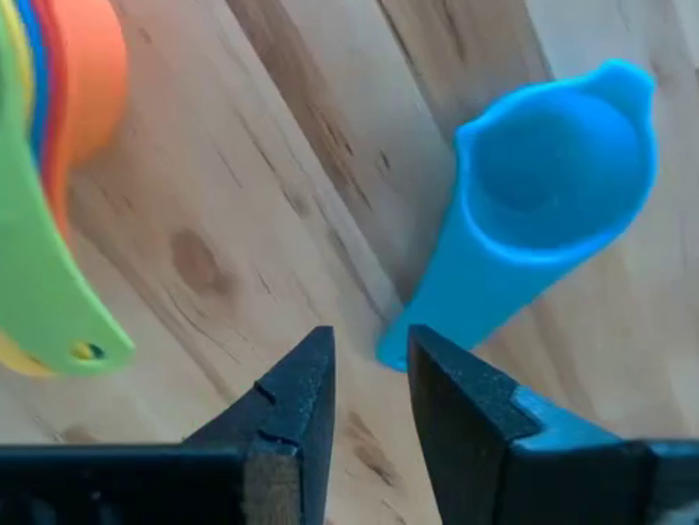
In three-dimensional space, how far apart are the point at (175, 225) and the point at (503, 484)?
Options: 0.160 m | 0.092 m
-> 0.160 m
By what amount is the point at (137, 200) deeper than the point at (503, 484)?
Options: 0.318 m | 0.196 m | 0.074 m | 0.120 m
-> 0.120 m
Find the depth of the point at (491, 258).
Options: 0.167 m | 0.243 m
-> 0.167 m
I want to know how far the point at (516, 308) is from the camera.
Options: 0.319 m | 0.054 m | 0.176 m | 0.098 m
-> 0.176 m
Judge whether the point at (175, 225) lies more than 0.1 m away from the camera.
Options: No | Yes
-> Yes
How far does the point at (673, 177) lie from the point of view of this shot?
Options: 0.374 m | 0.093 m | 0.186 m
-> 0.186 m
